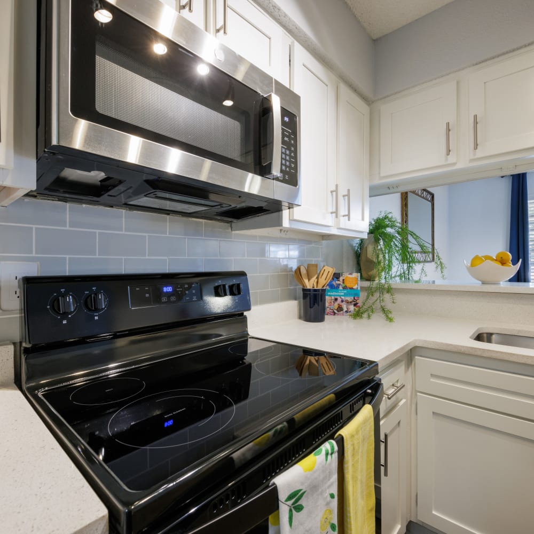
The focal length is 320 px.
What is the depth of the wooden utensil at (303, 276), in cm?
162.3
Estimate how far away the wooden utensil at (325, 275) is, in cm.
161.7
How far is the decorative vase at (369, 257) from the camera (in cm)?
210.4
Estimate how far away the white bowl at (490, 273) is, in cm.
171.4
